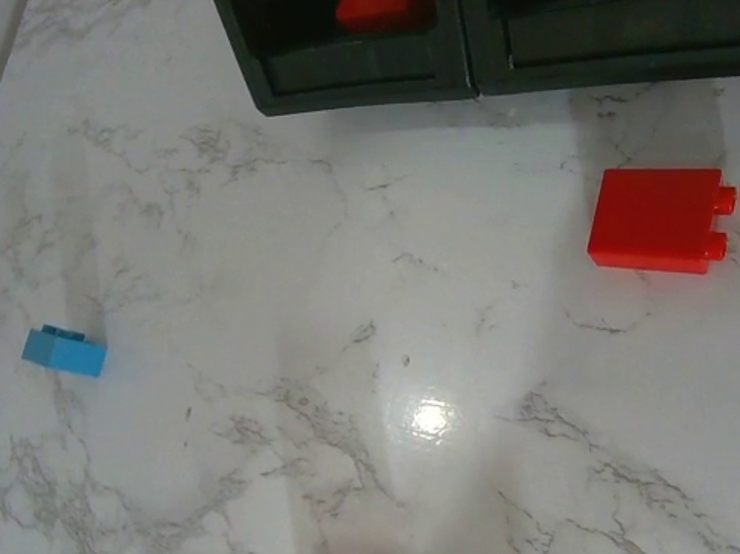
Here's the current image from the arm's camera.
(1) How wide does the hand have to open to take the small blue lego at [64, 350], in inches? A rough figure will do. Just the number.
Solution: 1
